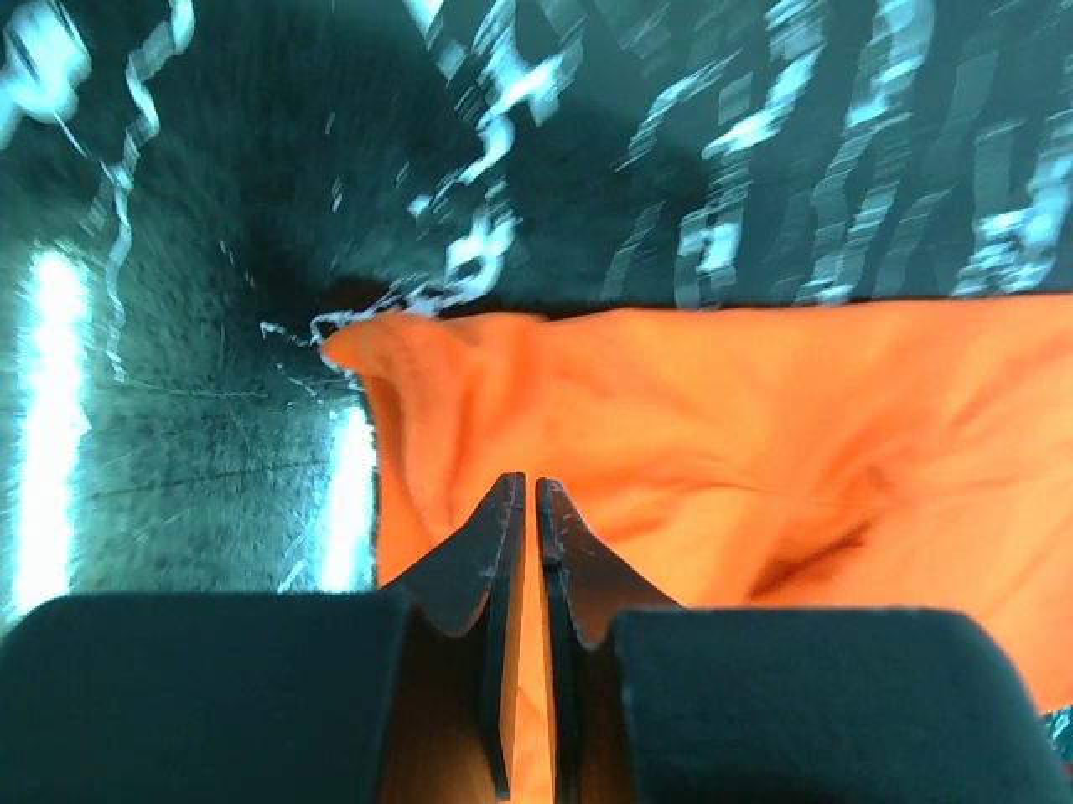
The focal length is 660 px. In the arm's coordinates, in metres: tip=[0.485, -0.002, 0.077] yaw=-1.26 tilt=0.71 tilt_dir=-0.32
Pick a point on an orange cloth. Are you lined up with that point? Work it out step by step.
Orange cloth: pixel (865, 453)
Spot straight below the gripper: (452, 425)
Offset right in the image ~ 0.200 m
Offset up in the image ~ -0.045 m
Image right, in the arm's axes = (cos(yaw), sin(yaw)) = (cos(-1.26), sin(-1.26)) = (0.306, -0.952)
Image up, in the arm's axes = (-sin(yaw), cos(yaw)) = (0.952, 0.306)
Move = offset right * image right + offset up * image up = 0.200 * (0.306, -0.952) + (-0.045) * (0.952, 0.306) = (0.018, -0.204) m
New position = tip + move = (0.485, -0.002) + (0.018, -0.204) = (0.503, -0.206) m
Length of the move = sqrt(0.018**2 + (-0.204)**2) = 0.205 m
Lined up (within 0.02 m)? 0.205 >= 0.02, so no
